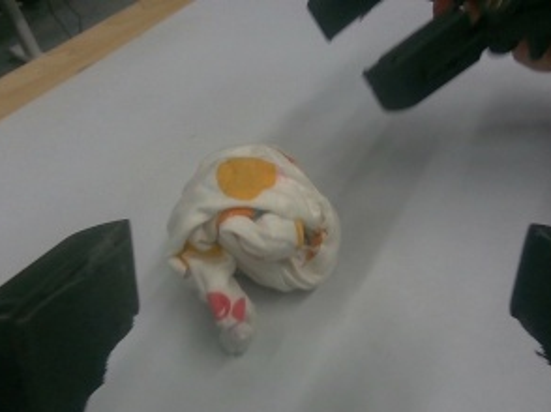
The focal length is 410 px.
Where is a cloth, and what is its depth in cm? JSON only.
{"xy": [255, 220], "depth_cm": 17.3}
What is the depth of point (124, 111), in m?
0.326
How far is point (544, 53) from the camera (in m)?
0.227
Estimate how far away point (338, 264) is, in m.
0.228
